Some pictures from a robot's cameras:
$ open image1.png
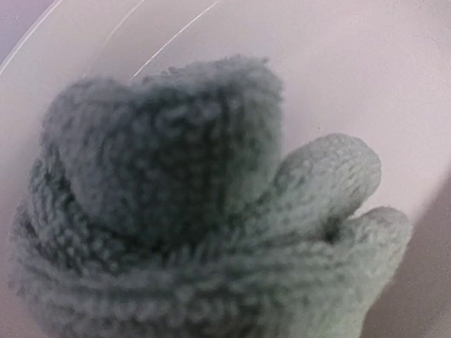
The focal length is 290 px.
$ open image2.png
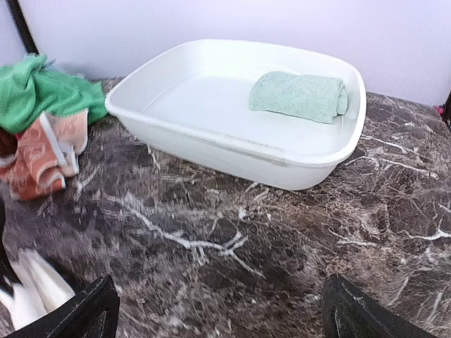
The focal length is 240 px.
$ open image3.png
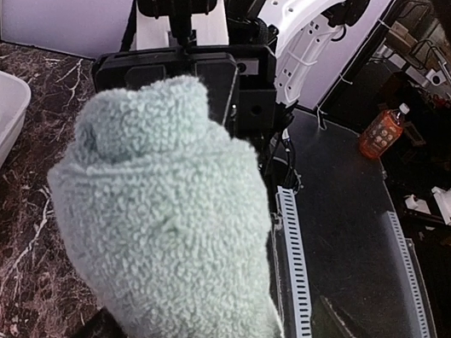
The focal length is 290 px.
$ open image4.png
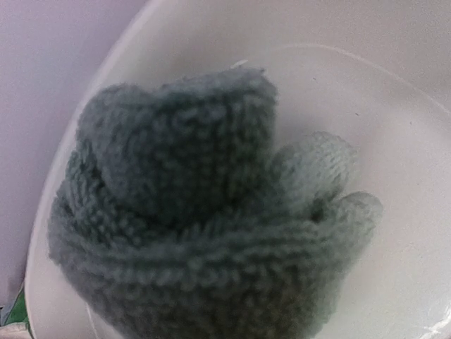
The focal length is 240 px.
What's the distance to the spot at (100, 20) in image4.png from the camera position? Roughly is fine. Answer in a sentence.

The distance between the lens and the spot at (100, 20) in image4.png is 20 cm.

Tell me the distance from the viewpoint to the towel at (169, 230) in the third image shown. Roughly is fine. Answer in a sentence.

Along the camera's viewing axis, the towel at (169, 230) in the third image shown is 6 cm out.

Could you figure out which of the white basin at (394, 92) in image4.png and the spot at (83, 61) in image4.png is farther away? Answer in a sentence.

Given the white basin at (394, 92) in image4.png and the spot at (83, 61) in image4.png, the farther one from the lens is the spot at (83, 61) in image4.png.

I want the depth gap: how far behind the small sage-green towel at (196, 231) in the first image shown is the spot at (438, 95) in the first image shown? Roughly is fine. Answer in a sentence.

Behind the small sage-green towel at (196, 231) in the first image shown, at a greater camera distance, sits the spot at (438, 95) in the first image shown, by 8 cm.

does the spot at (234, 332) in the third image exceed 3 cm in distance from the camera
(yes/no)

Yes.

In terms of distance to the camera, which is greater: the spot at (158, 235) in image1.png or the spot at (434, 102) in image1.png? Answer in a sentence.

From the camera's viewpoint, the farther of the spot at (158, 235) in image1.png and the spot at (434, 102) in image1.png is the spot at (434, 102) in image1.png.

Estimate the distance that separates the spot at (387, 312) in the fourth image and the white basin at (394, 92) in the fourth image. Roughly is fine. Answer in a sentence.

As the crow flies, the spot at (387, 312) in the fourth image to the white basin at (394, 92) in the fourth image is 11 cm.

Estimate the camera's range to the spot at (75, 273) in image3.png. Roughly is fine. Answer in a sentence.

The scene depth at the spot at (75, 273) in image3.png is 35 cm.

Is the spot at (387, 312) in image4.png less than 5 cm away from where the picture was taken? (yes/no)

No.

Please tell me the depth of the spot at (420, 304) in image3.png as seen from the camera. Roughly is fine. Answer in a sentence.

The z-distance from the camera to the spot at (420, 304) in image3.png is 56 cm.

